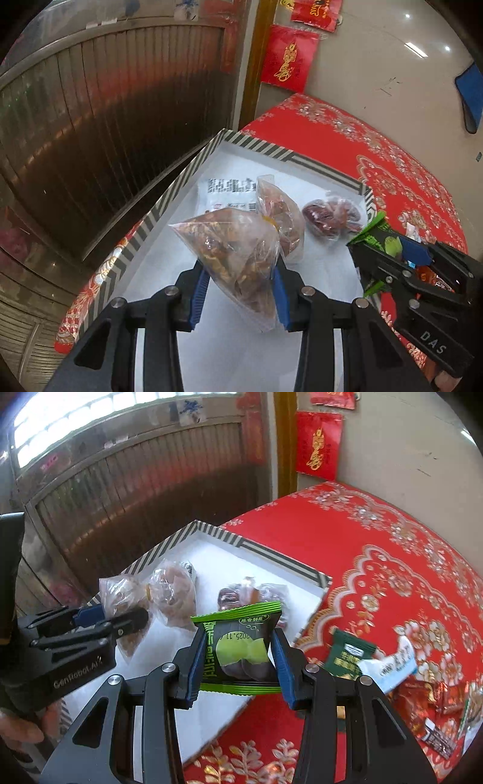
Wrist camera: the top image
The camera sees the white printed packet at 230,193 at a depth of eighteen centimetres.
The estimated distance from the dark slatted wall at 106,121 to the spot at 242,300 is thirty-six centimetres.
The distance of the white printed packet at 230,193 from the spot at 220,109 is about fifty-three centimetres.
The dark slatted wall at 106,121 lies at roughly twenty-five centimetres from the camera.
